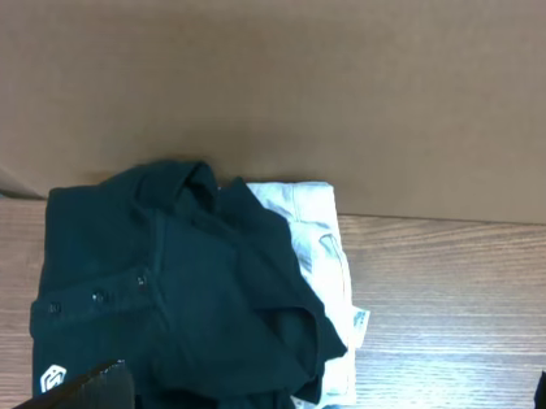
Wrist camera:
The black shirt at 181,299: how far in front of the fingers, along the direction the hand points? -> Along the tool axis, the black shirt at 181,299 sits beyond the tool tip by 18.2 cm.
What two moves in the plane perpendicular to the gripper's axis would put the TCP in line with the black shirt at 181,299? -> In gripper coordinates, pointing the fingers straight at the black shirt at 181,299 calls for a shift of 11.2 cm to the left and 10.4 cm down.
